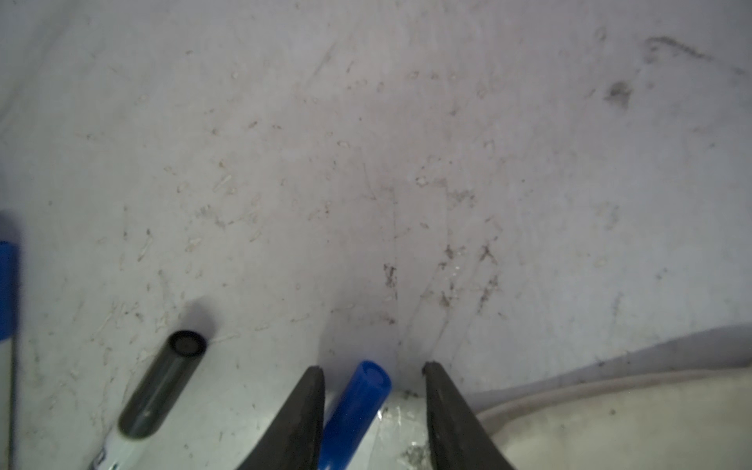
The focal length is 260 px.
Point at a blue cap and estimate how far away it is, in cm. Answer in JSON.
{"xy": [369, 387], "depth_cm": 8.9}
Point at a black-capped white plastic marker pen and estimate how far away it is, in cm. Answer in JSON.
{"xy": [178, 358], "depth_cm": 8.7}
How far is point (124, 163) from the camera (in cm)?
9.6
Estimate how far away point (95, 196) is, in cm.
9.7
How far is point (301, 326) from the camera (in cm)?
9.8
